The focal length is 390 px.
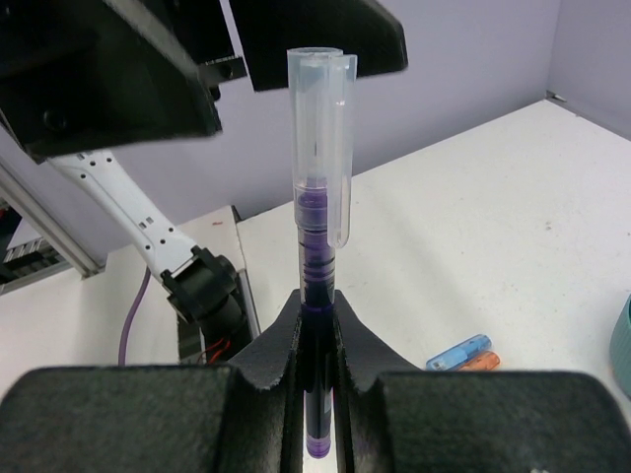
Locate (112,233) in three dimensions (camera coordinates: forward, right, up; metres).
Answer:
(0.752, -0.411, 0.018)

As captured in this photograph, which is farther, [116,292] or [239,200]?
[239,200]

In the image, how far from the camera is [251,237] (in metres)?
0.727

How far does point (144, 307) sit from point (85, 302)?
0.469 ft

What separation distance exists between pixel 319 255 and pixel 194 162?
677 millimetres

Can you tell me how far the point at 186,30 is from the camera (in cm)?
15.7

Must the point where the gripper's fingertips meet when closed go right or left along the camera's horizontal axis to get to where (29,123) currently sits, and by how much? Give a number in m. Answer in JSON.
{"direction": "left", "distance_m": 0.080}

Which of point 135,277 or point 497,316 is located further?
point 135,277

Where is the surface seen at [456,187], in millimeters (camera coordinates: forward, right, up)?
(686, 237, 97)

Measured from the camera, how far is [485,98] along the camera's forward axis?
2.696 ft

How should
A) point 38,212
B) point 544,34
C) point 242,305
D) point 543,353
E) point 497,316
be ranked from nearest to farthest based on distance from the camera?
1. point 543,353
2. point 497,316
3. point 242,305
4. point 38,212
5. point 544,34

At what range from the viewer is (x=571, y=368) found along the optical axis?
43.2 cm

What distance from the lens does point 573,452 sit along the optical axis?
30mm

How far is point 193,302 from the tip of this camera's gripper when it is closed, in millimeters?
370

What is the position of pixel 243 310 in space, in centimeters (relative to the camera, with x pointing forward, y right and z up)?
(58.5, -12.1, -10.3)

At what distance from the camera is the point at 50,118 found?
10.7 centimetres

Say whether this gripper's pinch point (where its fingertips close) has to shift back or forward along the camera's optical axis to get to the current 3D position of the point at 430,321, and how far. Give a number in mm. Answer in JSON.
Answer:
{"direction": "forward", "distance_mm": 367}

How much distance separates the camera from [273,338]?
97mm

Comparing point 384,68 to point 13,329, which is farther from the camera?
point 13,329

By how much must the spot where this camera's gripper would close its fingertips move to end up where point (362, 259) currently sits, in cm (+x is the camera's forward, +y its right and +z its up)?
(47.3, 6.4, -1.0)

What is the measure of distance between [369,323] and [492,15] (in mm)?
617

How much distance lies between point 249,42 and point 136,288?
64.4 cm

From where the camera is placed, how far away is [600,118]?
29.17 inches

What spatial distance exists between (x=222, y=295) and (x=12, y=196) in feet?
1.397

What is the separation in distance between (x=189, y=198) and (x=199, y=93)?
730 millimetres

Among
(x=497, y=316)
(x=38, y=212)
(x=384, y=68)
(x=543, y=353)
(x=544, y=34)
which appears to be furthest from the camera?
(x=544, y=34)

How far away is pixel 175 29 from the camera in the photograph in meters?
0.155
